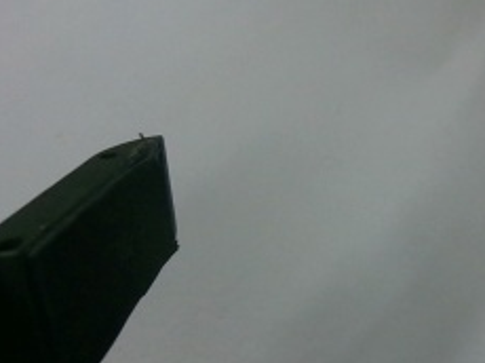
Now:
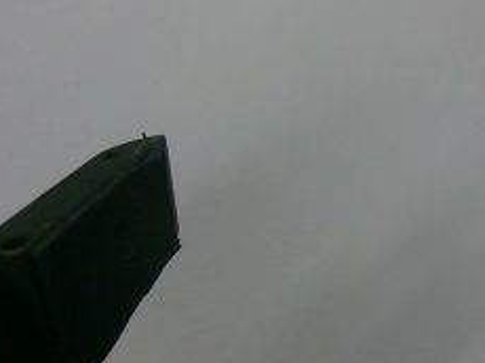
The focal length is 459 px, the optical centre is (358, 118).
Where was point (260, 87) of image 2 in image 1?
[173, 132]
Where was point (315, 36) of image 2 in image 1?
[232, 71]
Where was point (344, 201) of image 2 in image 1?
[259, 252]
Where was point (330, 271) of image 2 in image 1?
[242, 333]
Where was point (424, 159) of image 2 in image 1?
[343, 198]
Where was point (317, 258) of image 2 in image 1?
[229, 320]
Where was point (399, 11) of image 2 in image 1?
[320, 37]
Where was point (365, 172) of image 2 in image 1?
[282, 217]
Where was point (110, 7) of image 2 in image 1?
[14, 53]
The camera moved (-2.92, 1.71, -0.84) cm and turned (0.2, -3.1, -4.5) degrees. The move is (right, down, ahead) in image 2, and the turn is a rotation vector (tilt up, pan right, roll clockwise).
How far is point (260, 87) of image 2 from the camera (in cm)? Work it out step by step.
Match in image 1: (173, 132)
Lens distortion: small
With the camera's turn undone = (173, 132) rotated by (-0.2, 3.1, 4.5) degrees = (201, 120)
Shift in x = 201 - 260 = -59 px
Pixels from centre = 201 - 358 = -157 px
Depth = (focal length * move right - pixels from centre * move ahead) / shift = (459 * (-2.92) - (-157) * (-0.84)) / (-59) = (-1340.28 - 131.88) / (-59) = -1472.16 / (-59) = 25.0 cm
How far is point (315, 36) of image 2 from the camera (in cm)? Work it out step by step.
Match in image 1: (232, 71)
Lens distortion: small
With the camera's turn undone = (232, 71) rotated by (-0.2, 3.1, 4.5) degrees = (262, 65)
Shift in x = 262 - 315 = -53 px
Pixels from centre = 262 - 358 = -96 px
Depth = (focal length * move right - pixels from centre * move ahead) / shift = (459 * (-2.92) - (-96) * (-0.84)) / (-53) = (-1340.28 - 80.64) / (-53) = -1420.92 / (-53) = 26.8 cm
